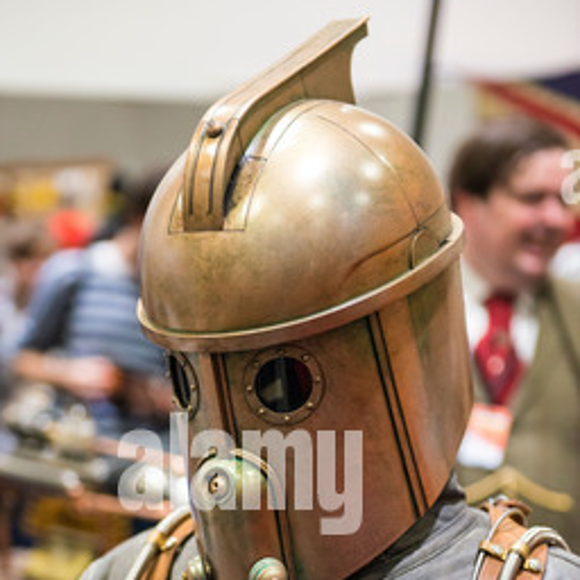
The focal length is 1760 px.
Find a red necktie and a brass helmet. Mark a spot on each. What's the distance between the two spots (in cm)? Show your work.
Red necktie: pixel (499, 352), depth ≈ 256.4 cm
Brass helmet: pixel (304, 334), depth ≈ 150.5 cm
Difference across the image ≈ 33.0 cm
Depth difference = 256.4 - 150.5 = 105.9 cm
Distance = √(difference across the image² + depth difference²) = √(33.0² + 105.9²) = 110.9 cm
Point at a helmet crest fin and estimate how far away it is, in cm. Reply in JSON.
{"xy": [257, 109], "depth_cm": 152.7}
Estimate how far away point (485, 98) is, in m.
2.935
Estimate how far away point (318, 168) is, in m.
1.503
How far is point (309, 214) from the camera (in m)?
1.493
